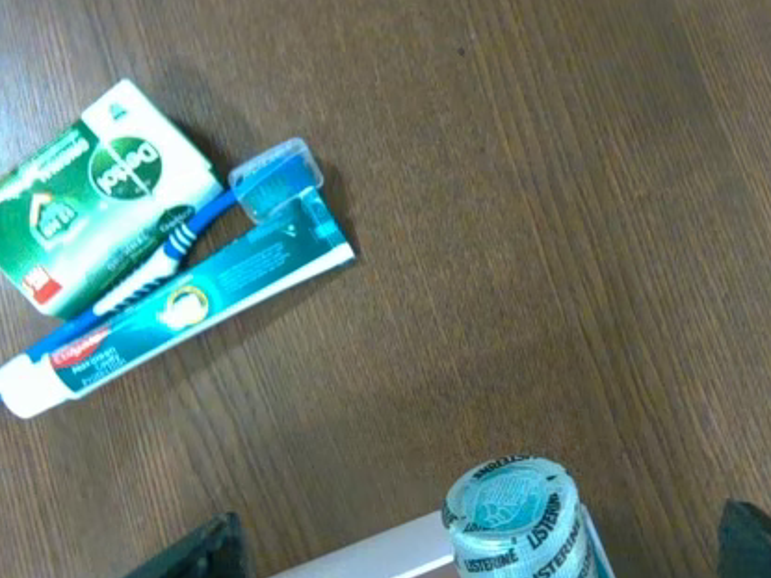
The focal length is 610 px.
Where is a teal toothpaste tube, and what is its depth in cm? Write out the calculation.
Location: (298, 246)
Endpoints: (2, 391), (335, 222)
Span in the image = sqrt((335 - 2)^2 + (391 - 222)^2) = 373 px
Physical span ≈ 14.5 cm
Distance = focal length * physical span / span in the image = 610 * 14.5 / 373 = 23.7 cm
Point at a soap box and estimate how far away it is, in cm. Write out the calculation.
Location: (69, 222)
Endpoints: (7, 274), (177, 128)
Span in the image = sqrt((177 - 7)^2 + (274 - 128)^2) = 224 px
Physical span ≈ 8.6 cm
Distance = focal length * physical span / span in the image = 610 * 8.6 / 224 = 23.4 cm
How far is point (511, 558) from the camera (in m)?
0.124
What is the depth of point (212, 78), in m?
0.277
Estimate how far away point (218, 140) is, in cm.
27.2
